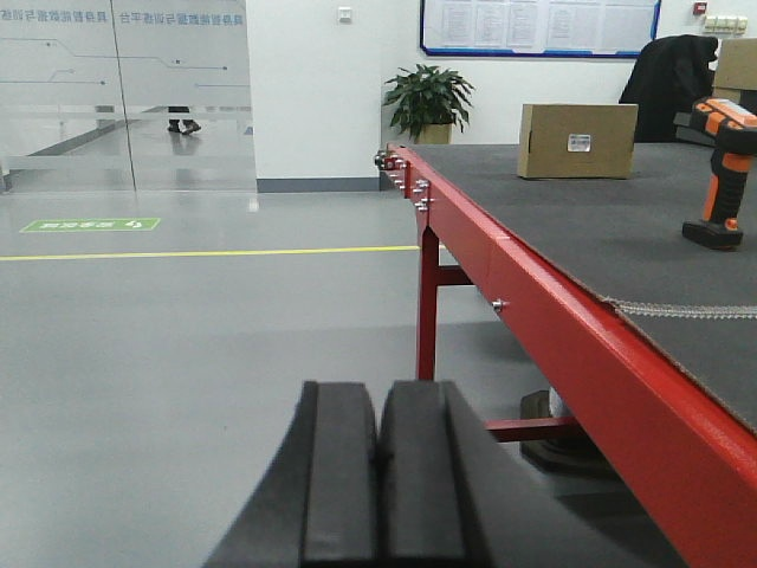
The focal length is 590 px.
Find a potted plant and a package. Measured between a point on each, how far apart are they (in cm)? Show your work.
Potted plant: at (429, 95), depth ~ 396.3 cm
Package: at (569, 141), depth ~ 122.6 cm
Difference in the image plane ~ 89.5 cm
Depth difference = 396.3 - 122.6 = 273.7 cm
Straight-line distance = sqrt(difference in the image plane**2 + depth difference**2) = sqrt(89.5**2 + 273.7**2) = 288.0 cm
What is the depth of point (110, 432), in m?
1.595
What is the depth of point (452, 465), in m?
0.097
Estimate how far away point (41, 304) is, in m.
2.363
